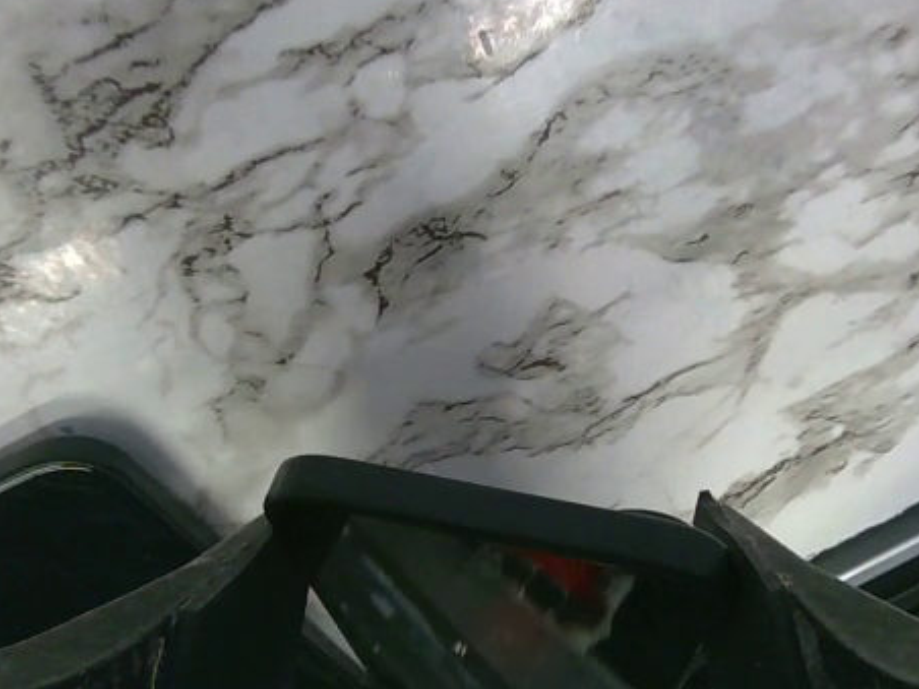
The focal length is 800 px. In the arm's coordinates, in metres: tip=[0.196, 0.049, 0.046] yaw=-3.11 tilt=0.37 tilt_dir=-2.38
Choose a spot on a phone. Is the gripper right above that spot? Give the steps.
Phone: at (495, 627)
Going straight down, the gripper lands at: (505, 522)
Gap right in the image ≈ -0.007 m
Gap up in the image ≈ -0.006 m
Image right, in the arm's axes = (cos(yaw), sin(yaw)) = (cos(-3.11), sin(-3.11)) = (-1.000, -0.032)
Image up, in the arm's axes = (-sin(yaw), cos(yaw)) = (0.032, -1.000)
Move = gap right × image right + gap up × image up = -0.007 × (-1.000, -0.032) + (-0.006) × (0.032, -1.000) = (0.007, 0.006) m
Goal = tip + move = (0.196, 0.049) + (0.007, 0.006) = (0.203, 0.055) m
Length of the move = √(0.007² + 0.006²) = 0.009 m
Lined up (within 0.02 m)? 0.009 < 0.02, so yes
